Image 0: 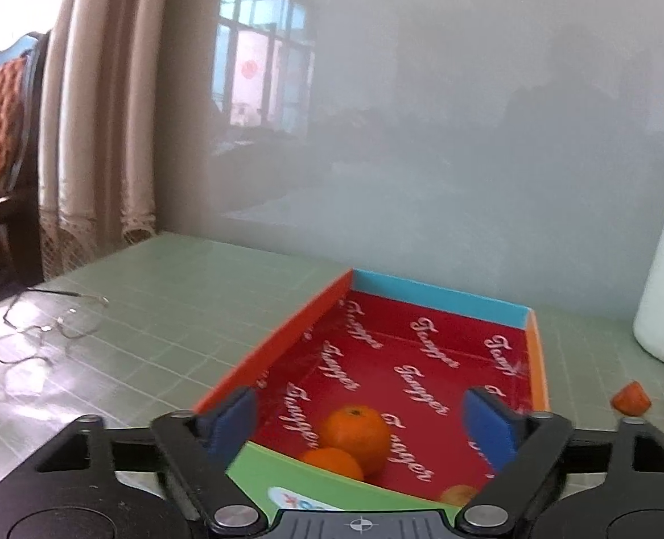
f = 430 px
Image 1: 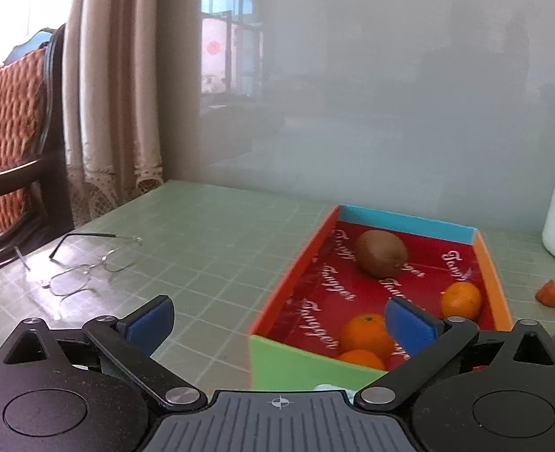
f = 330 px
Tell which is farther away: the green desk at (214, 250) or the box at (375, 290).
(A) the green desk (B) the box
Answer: A
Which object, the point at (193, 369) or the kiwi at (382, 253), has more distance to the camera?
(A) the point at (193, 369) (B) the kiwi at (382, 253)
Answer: B
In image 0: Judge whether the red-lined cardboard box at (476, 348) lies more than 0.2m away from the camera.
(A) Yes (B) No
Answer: A
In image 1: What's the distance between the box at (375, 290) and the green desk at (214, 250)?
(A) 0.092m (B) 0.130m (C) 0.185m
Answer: C
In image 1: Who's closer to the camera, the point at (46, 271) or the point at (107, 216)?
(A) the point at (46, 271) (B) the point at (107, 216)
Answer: A
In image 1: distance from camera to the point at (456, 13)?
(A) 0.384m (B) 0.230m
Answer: A
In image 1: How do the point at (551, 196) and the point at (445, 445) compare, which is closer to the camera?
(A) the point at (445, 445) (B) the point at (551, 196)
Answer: A
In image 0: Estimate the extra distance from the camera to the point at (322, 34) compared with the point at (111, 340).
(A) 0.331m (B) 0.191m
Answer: B
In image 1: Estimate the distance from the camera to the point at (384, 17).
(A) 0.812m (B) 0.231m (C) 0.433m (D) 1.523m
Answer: C
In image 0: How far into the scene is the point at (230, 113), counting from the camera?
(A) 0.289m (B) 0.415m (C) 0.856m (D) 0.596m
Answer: D
